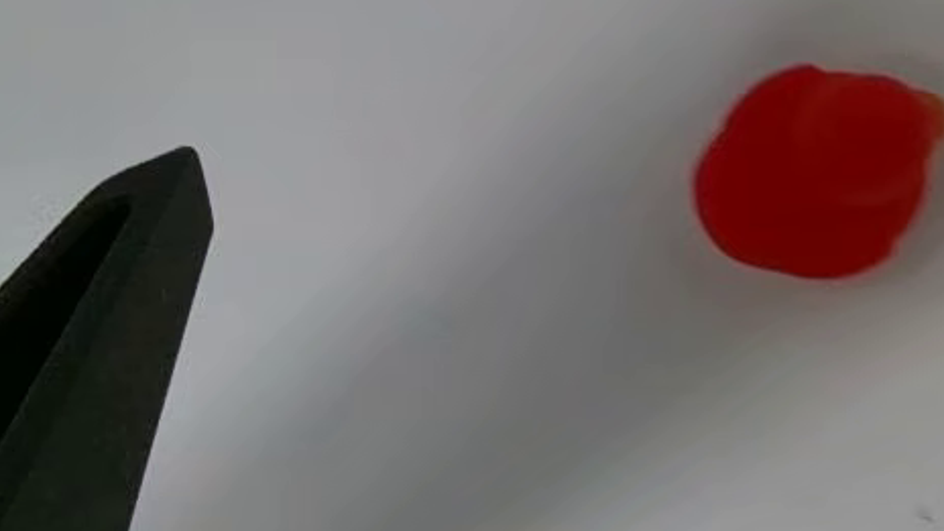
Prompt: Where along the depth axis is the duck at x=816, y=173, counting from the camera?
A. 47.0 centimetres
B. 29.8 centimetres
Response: B

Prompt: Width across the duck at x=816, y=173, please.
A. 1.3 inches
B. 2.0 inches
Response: B

